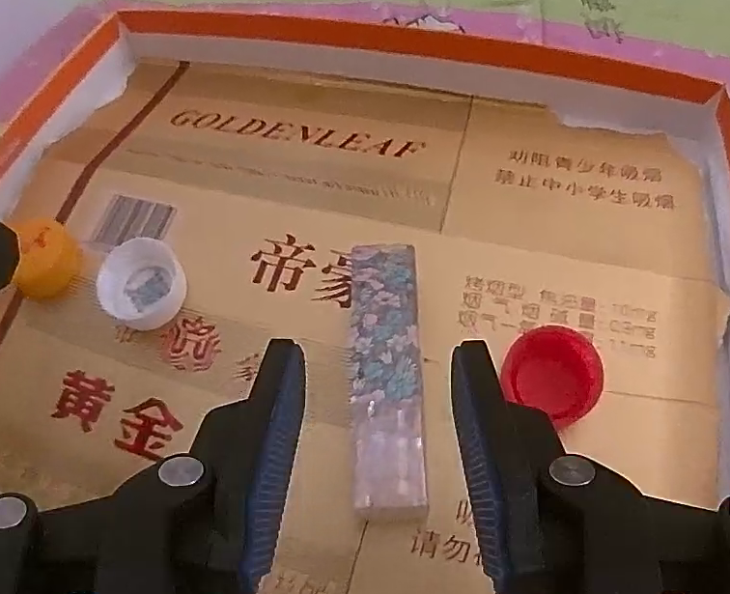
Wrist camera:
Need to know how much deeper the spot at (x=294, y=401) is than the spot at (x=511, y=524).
3.8cm
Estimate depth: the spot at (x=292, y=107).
25.7cm
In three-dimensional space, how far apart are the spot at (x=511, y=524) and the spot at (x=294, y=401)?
5.2cm
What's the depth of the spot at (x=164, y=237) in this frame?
21.2cm
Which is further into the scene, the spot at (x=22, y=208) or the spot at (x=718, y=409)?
the spot at (x=22, y=208)
